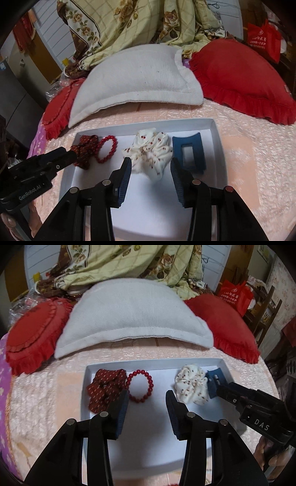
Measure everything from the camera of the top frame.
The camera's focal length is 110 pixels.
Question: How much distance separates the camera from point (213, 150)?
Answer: Approximately 7.0in.

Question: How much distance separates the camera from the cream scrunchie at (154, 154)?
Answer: Approximately 6.8in.

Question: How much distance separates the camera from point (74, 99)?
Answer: Approximately 14.2in.

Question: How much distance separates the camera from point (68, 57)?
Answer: Approximately 28.6in.

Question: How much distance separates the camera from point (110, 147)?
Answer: Approximately 9.8in.

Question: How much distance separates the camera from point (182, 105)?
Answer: Approximately 9.9in.

